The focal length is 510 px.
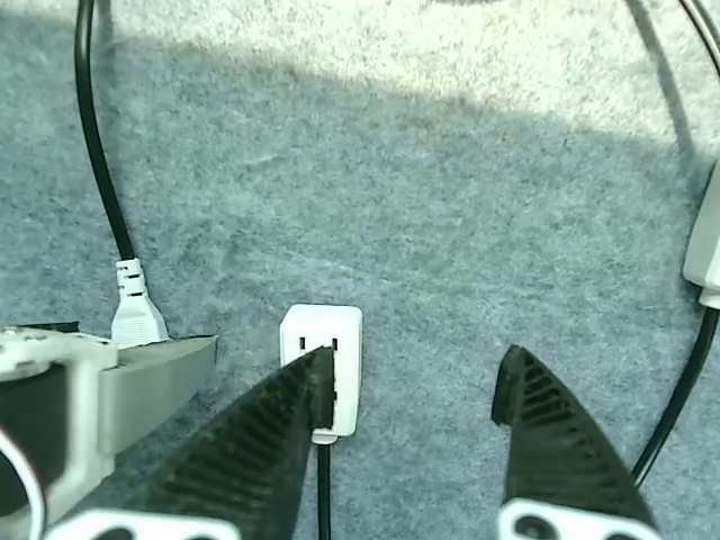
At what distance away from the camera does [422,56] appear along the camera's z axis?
19.1 centimetres

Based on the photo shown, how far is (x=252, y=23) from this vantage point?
0.190 metres

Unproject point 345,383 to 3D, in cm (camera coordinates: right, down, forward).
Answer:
(-1.0, 4.3, 19.2)

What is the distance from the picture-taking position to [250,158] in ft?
0.649

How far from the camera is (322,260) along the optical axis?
0.204 meters

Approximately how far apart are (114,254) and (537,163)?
172 mm

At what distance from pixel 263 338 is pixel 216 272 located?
33mm

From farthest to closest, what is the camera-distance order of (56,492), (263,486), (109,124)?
(109,124), (56,492), (263,486)

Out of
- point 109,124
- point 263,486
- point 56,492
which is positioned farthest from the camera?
point 109,124

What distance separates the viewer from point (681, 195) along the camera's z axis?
198 mm

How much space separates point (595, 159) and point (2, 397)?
0.201 m

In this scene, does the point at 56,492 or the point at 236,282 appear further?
the point at 236,282

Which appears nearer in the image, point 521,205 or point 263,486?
point 263,486

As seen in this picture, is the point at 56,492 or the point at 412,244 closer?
the point at 56,492

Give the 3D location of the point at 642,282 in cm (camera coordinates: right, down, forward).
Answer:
(10.8, 0.5, 20.4)

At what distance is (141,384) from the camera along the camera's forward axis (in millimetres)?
151

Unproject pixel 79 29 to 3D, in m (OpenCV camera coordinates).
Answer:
(-0.109, -0.089, 0.187)

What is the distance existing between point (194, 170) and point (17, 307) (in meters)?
0.095

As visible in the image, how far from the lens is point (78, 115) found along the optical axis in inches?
7.73

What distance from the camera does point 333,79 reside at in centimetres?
19.3

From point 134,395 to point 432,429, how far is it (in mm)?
120

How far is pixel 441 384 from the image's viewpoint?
212 millimetres

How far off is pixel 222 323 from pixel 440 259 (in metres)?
0.093
